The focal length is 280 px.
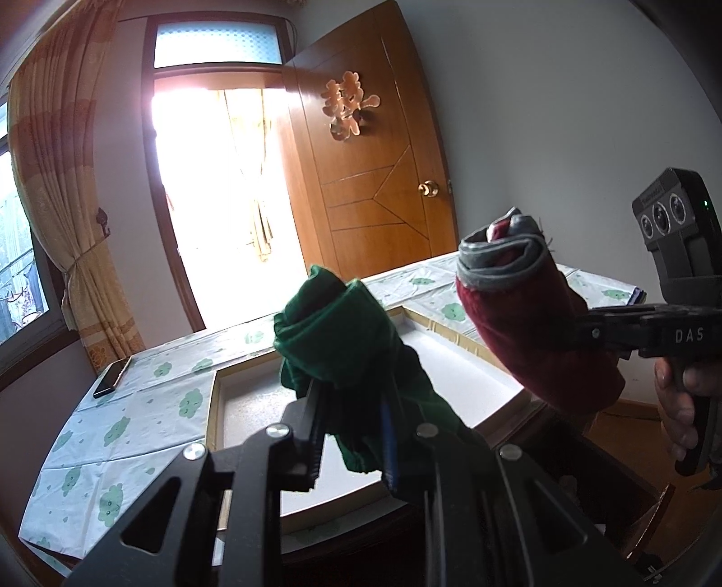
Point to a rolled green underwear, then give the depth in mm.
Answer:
[338, 334], 118 mm

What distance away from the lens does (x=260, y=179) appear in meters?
2.87

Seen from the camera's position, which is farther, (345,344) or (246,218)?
(246,218)

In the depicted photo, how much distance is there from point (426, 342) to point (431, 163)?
0.98 metres

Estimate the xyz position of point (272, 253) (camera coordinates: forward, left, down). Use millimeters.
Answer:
(3266, 1006, -676)

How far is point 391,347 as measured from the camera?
0.424 feet

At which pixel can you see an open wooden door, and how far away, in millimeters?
[370, 180], 1269 millimeters

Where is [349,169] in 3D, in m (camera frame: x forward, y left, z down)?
(1.319, 0.029, -0.727)

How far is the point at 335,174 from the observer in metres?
1.39

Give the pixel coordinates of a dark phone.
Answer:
(112, 371)

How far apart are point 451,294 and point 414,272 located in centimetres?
18.2

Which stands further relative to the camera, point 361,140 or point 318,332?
point 361,140

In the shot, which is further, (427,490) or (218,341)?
(218,341)

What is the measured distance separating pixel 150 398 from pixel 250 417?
9.92 inches

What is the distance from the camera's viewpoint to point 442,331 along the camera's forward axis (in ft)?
1.19

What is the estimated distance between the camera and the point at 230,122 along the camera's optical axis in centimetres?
240.0

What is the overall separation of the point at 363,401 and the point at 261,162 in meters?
3.40

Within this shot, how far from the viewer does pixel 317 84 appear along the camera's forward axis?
1170 millimetres

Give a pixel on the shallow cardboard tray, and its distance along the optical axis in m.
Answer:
[214,397], 0.318 m

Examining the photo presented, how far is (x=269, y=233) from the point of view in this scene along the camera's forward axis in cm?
314.2

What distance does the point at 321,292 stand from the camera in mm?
123

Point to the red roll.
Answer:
(523, 311)
